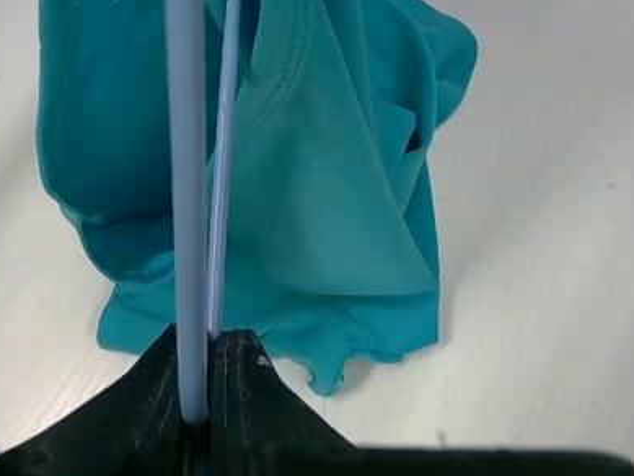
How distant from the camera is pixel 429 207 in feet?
1.220

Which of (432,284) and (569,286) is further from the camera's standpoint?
(569,286)

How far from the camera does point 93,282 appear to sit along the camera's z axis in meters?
0.372

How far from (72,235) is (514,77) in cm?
29.0

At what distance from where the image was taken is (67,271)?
0.375 metres

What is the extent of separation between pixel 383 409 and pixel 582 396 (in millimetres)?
101

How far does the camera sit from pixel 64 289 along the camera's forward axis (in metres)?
0.371

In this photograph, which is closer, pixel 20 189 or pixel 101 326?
pixel 101 326

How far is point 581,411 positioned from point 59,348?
28.8 centimetres

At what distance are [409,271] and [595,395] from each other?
0.124m

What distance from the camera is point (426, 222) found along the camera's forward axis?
14.48 inches

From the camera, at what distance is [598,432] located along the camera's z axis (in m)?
0.337

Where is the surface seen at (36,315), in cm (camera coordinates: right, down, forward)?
(-16.9, 4.7, 36.5)

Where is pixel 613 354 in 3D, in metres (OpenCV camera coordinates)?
(0.154, 0.061, 0.351)

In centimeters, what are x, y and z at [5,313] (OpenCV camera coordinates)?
(-19.0, 4.6, 36.6)

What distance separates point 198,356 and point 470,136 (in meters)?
0.330

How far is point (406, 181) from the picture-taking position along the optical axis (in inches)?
13.40

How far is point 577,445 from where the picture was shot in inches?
13.19

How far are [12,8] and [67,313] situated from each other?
0.242m

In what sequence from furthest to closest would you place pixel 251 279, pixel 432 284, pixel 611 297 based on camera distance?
1. pixel 611 297
2. pixel 432 284
3. pixel 251 279

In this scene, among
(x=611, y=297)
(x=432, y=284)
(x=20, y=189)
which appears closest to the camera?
(x=432, y=284)

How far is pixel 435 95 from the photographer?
0.377 meters

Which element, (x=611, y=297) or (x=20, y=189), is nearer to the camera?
(x=611, y=297)
